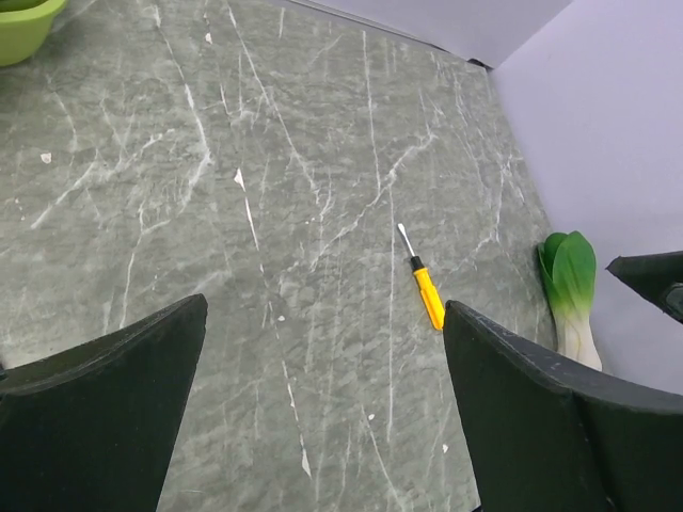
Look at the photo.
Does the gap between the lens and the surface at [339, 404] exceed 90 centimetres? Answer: no
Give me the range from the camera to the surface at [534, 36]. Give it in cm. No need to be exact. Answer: 82 centimetres
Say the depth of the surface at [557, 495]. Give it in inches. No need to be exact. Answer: 3 inches
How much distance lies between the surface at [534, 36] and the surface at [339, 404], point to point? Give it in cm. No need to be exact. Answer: 81 centimetres
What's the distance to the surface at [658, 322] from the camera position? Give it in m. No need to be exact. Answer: 0.69 metres
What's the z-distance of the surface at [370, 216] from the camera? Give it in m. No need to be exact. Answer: 0.55 metres
